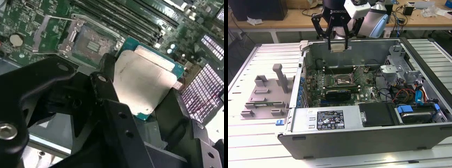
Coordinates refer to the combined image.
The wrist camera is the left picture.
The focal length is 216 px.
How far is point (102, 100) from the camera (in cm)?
9.5
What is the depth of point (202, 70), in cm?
33.7
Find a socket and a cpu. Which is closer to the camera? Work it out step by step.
Socket: at (92, 46), depth ≈ 35.5 cm
Cpu: at (143, 84), depth ≈ 15.0 cm
Comparison: 15.0 < 35.5
Closer to the camera: cpu
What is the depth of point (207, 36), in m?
0.330
